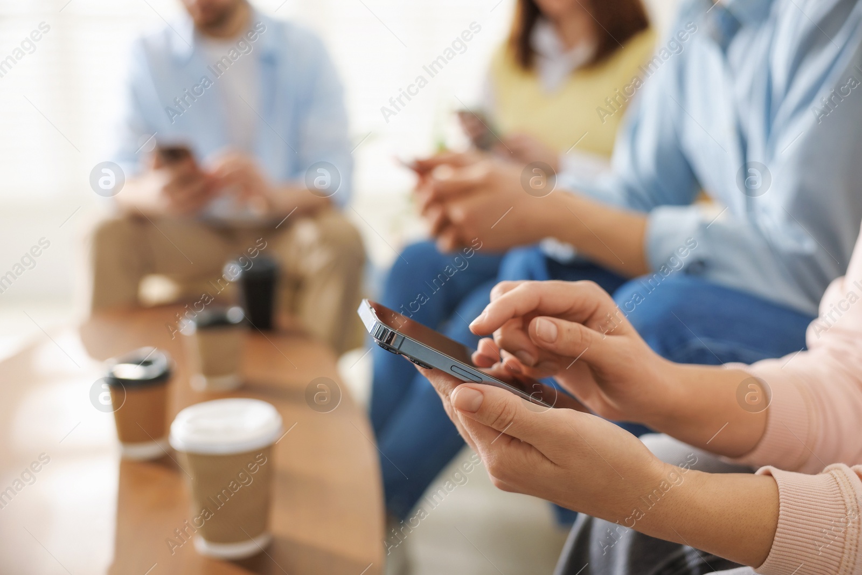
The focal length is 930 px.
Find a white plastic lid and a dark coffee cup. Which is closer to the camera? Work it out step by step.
White plastic lid: at (226, 427), depth ≈ 79.1 cm
Dark coffee cup: at (140, 402), depth ≈ 92.4 cm
Comparison: 79.1 < 92.4
Closer to the camera: white plastic lid
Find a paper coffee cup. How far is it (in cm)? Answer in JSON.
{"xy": [228, 472], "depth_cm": 76.7}
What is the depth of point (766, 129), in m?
1.11
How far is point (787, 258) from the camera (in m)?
1.03
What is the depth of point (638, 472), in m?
0.65
